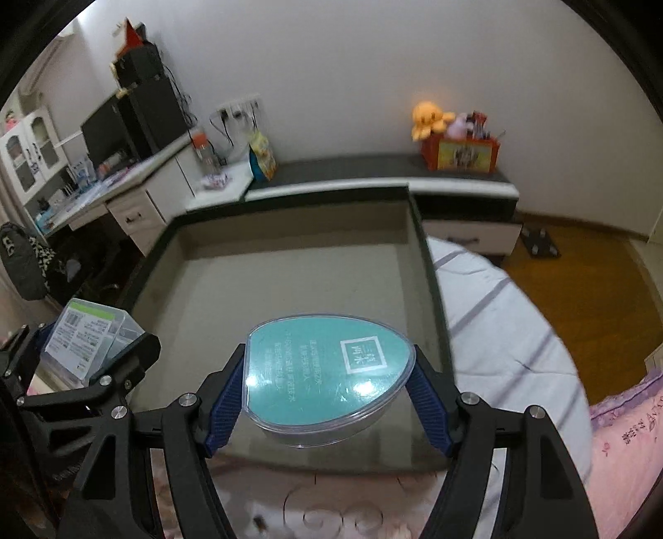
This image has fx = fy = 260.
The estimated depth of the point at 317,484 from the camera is 12.4 cm.
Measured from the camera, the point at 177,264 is 26.9 cm away.
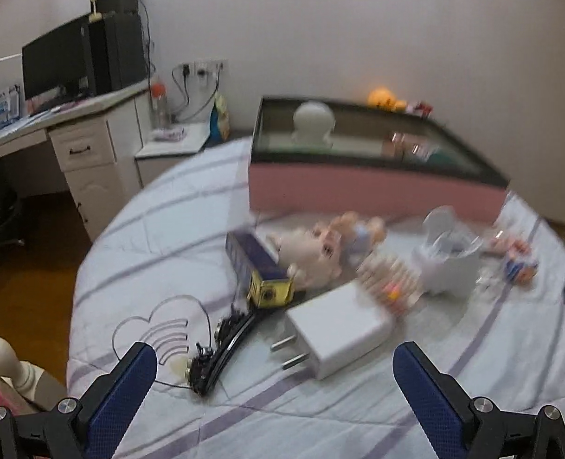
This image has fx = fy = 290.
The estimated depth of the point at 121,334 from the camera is 14.0 cm.
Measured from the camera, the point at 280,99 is 39.9 cm away.
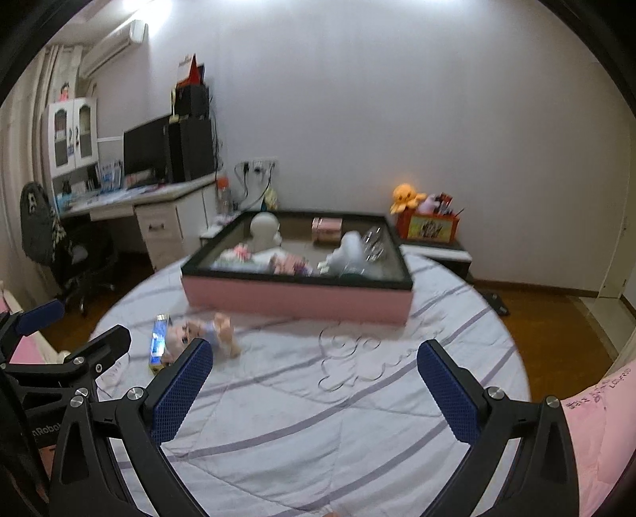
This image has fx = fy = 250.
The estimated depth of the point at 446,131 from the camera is 105.7 cm.
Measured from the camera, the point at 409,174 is 123.1 cm away.
